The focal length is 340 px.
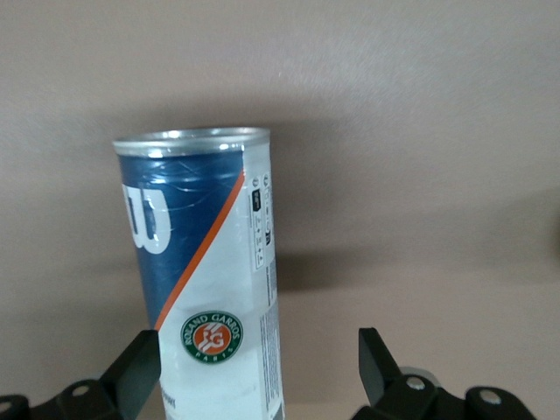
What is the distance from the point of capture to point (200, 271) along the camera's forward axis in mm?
156

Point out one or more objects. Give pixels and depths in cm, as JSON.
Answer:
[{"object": "can", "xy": [215, 289], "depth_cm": 16.0}]

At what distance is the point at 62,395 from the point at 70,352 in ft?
0.63

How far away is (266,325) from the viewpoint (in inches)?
7.18

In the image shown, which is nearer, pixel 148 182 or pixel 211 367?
pixel 148 182

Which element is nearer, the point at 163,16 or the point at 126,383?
the point at 126,383

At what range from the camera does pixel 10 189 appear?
0.22m

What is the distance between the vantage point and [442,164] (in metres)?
0.21

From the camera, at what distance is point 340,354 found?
0.25 metres

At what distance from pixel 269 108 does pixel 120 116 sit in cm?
9.1

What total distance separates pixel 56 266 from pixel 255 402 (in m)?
0.17

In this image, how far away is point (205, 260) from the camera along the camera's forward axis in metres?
0.15

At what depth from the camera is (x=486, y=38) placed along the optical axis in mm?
187

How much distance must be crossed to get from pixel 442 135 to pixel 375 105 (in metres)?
0.04

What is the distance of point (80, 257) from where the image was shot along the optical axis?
0.23 m

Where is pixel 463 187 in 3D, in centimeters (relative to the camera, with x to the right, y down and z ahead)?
(11.5, -1.5, 21.3)

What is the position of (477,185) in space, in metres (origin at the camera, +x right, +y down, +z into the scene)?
(0.123, -0.017, 0.212)

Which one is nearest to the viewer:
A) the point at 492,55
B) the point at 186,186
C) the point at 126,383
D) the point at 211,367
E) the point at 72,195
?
the point at 126,383
